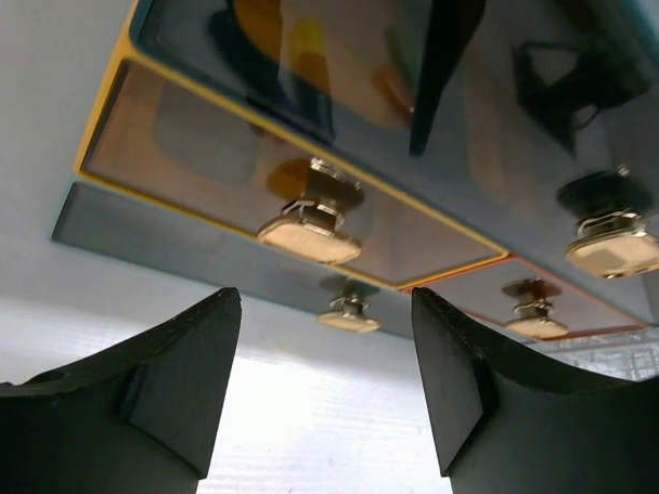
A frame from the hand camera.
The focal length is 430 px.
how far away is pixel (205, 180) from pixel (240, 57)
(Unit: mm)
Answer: 59
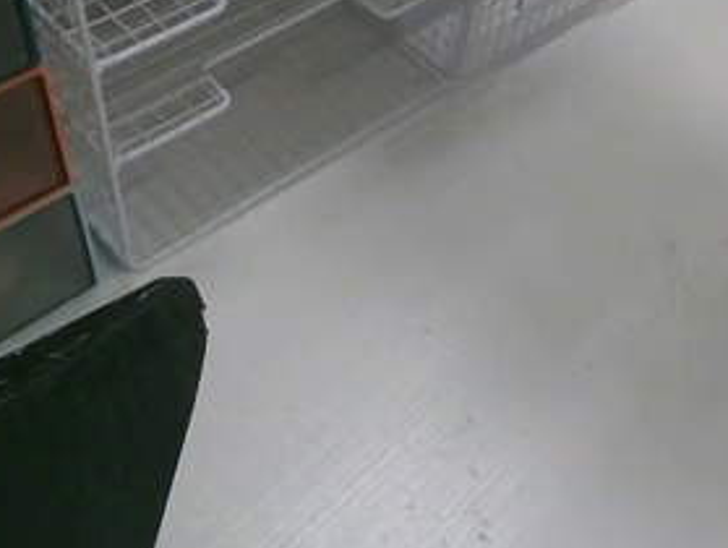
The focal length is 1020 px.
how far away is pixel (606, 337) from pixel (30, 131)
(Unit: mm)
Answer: 288
